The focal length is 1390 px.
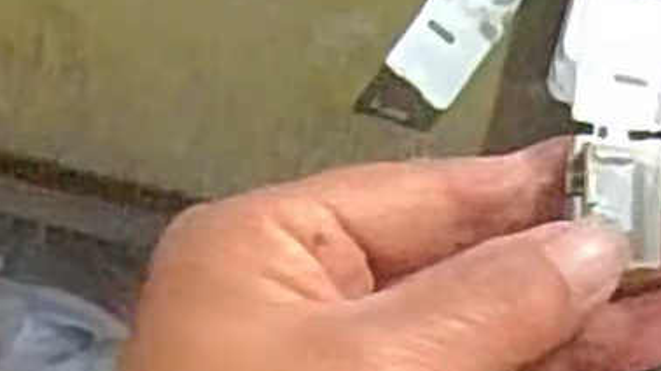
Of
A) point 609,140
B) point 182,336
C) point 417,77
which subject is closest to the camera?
point 182,336

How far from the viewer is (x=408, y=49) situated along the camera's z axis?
1.115 feet

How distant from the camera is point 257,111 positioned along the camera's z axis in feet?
1.140

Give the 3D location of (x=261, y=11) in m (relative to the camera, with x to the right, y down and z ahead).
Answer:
(-0.017, -0.044, 0.356)

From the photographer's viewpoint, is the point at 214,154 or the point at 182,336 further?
the point at 214,154

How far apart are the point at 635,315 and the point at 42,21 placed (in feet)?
0.561

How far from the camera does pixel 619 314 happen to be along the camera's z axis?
10.25 inches

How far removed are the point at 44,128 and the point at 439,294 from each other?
144 millimetres

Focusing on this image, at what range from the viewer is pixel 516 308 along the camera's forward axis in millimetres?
242

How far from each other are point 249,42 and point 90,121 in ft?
0.142

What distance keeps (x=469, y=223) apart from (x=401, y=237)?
15mm

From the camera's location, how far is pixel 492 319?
0.239 metres

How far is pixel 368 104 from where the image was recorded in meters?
0.346

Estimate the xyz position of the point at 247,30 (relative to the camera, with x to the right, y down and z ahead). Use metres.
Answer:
(-0.021, -0.039, 0.354)

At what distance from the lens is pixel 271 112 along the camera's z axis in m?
0.347

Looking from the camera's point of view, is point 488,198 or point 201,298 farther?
point 488,198

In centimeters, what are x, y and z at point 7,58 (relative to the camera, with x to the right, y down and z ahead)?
(-7.9, -3.1, 35.2)

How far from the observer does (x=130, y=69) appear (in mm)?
352

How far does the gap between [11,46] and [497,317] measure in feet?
0.544

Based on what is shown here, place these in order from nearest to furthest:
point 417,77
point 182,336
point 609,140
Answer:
point 182,336
point 609,140
point 417,77

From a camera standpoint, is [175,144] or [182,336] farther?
[175,144]

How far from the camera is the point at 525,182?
270mm

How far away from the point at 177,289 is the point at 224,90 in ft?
0.370
